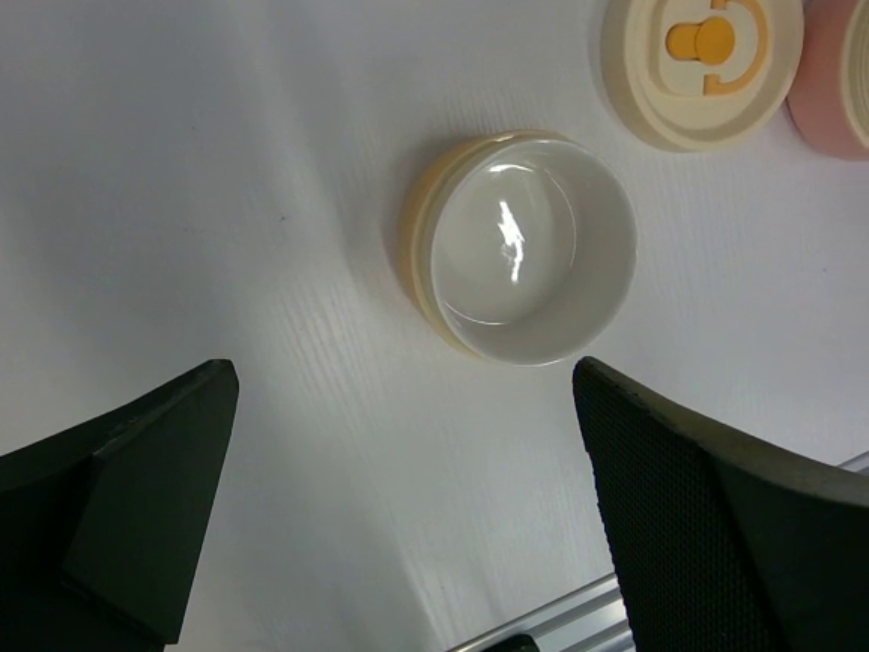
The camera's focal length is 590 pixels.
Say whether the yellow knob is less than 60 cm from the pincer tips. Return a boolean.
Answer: true
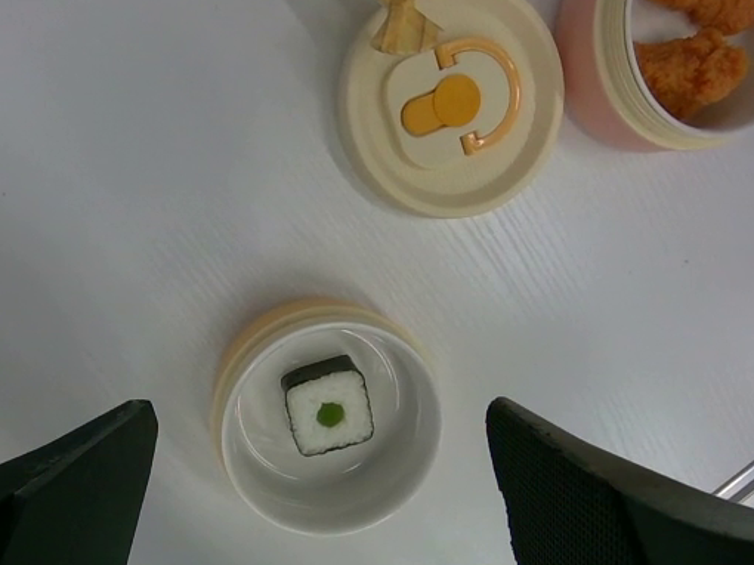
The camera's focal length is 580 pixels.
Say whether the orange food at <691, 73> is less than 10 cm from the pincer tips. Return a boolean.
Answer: false
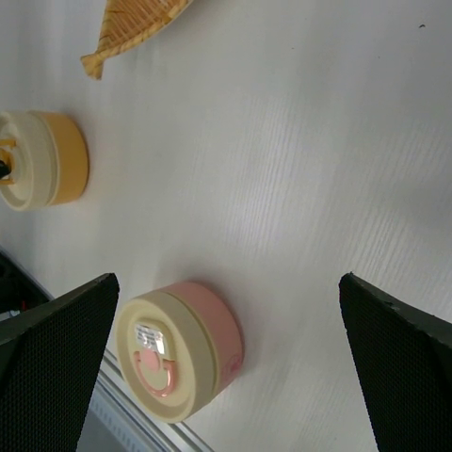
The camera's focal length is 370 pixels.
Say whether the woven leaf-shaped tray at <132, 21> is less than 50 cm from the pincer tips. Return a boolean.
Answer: true
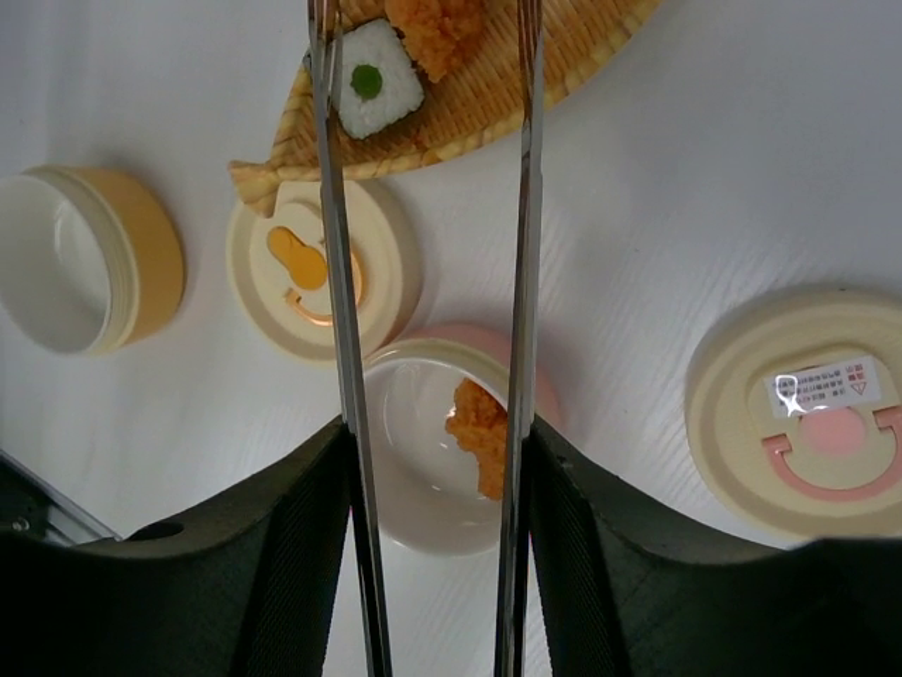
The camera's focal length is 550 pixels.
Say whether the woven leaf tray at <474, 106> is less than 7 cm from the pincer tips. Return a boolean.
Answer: false
